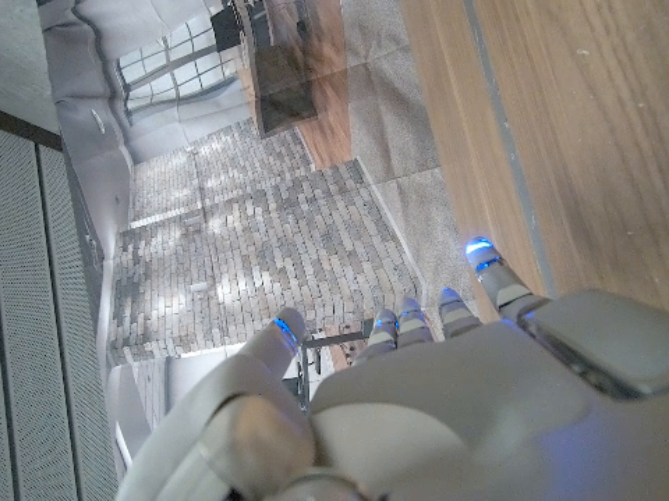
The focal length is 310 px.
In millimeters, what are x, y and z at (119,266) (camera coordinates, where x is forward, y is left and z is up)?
(697, 492, -35)

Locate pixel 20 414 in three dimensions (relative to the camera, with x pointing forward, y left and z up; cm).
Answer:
(109.3, 115.5, -55.4)

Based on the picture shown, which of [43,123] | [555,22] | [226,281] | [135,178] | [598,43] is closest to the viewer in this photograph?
[598,43]

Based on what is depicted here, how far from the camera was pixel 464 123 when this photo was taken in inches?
13.77

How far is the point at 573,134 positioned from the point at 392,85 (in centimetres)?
45.7

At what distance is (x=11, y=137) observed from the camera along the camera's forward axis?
132.9 centimetres

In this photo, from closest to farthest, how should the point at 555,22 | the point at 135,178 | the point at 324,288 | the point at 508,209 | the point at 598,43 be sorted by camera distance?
the point at 598,43
the point at 555,22
the point at 508,209
the point at 324,288
the point at 135,178

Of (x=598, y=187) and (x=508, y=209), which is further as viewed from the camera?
(x=508, y=209)

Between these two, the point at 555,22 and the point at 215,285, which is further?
the point at 215,285

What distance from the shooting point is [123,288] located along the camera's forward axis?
69.2cm

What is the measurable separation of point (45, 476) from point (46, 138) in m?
1.35

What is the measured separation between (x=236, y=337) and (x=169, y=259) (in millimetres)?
219

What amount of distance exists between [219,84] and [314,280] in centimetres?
42.9

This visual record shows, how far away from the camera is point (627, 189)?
0.14 metres

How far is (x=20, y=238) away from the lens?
1.26 meters

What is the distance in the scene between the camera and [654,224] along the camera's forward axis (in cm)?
13.1

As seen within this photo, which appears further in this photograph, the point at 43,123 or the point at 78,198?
the point at 43,123

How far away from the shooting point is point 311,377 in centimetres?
58.7

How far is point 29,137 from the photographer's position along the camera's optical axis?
1402 mm

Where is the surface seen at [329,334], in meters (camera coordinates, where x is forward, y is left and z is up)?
(0.581, 0.010, -0.148)

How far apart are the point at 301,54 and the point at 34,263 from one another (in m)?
1.43

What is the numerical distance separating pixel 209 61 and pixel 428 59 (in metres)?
0.47

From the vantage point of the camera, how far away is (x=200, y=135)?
658mm
